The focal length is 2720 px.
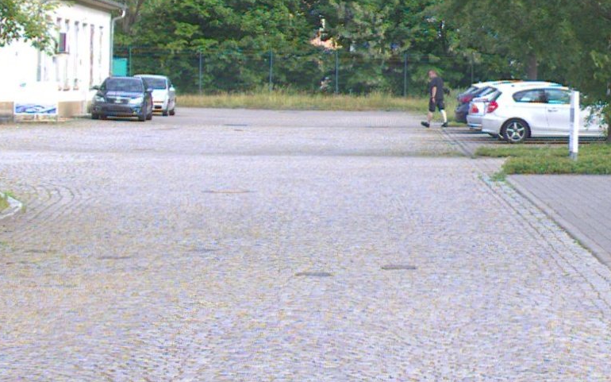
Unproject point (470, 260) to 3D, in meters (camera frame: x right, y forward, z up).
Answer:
(1.45, 23.81, -0.61)

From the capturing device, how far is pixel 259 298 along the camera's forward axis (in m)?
19.8

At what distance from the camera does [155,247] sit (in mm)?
25233

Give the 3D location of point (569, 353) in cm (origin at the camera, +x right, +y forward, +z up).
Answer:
(158, 1625, -96)

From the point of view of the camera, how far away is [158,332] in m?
17.0

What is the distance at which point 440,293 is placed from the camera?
20.3 m

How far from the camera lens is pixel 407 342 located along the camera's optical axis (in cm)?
1677

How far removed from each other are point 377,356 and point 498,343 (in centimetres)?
124

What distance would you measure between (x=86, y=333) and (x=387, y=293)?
151 inches

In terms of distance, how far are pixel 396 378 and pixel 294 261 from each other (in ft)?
28.3

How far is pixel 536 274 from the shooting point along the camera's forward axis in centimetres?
2250

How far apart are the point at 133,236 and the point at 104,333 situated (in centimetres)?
949

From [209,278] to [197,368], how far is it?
6461 mm

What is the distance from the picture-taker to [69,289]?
67.6 feet

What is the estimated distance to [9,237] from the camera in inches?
1036

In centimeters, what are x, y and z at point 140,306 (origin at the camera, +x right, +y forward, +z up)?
(-115, 1897, -79)

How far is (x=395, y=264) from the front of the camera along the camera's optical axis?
23426mm
